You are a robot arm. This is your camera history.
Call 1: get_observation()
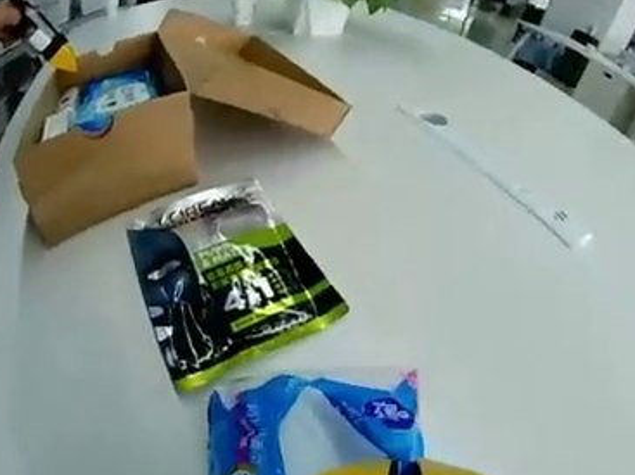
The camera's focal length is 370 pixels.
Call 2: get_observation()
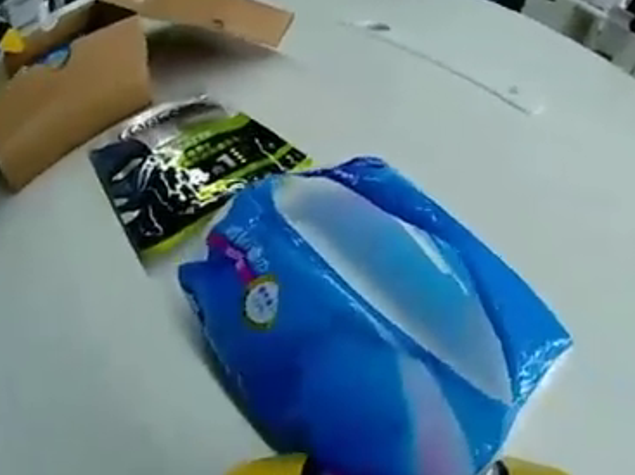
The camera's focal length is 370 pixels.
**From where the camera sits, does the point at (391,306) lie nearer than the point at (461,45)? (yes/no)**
Yes.

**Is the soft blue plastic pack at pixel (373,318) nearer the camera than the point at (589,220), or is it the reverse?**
The soft blue plastic pack at pixel (373,318).

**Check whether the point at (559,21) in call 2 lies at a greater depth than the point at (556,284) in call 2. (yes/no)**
Yes.

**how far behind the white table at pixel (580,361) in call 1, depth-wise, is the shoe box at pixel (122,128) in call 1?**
3.5 cm.

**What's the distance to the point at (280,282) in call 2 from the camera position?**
11.4 cm.

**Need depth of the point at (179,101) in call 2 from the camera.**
29.8 cm.

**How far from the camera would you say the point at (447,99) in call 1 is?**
53.1 cm.

